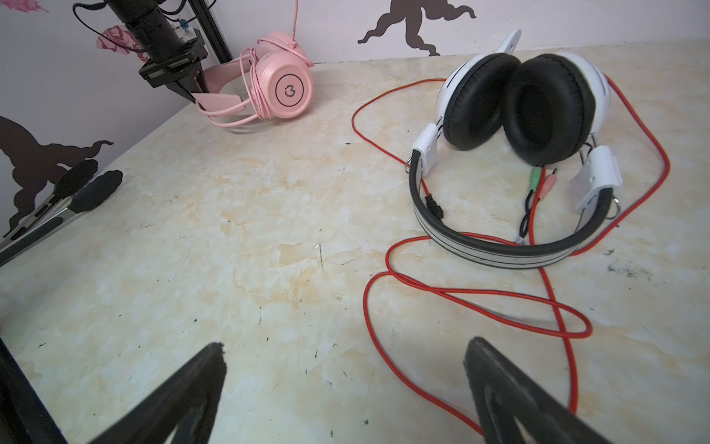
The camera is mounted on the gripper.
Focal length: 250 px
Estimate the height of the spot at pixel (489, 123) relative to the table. 1.0 inches
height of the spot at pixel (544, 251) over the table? 1.4 inches
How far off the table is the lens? 8.9 inches
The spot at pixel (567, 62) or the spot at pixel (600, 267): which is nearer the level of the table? the spot at pixel (600, 267)
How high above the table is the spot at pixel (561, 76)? 3.8 inches
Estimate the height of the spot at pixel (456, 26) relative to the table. 1.2 inches
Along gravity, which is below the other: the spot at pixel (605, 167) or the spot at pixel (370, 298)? the spot at pixel (370, 298)
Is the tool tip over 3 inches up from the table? yes
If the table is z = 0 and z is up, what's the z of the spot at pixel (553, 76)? 3.7 inches
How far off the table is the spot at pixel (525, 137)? 1.0 inches
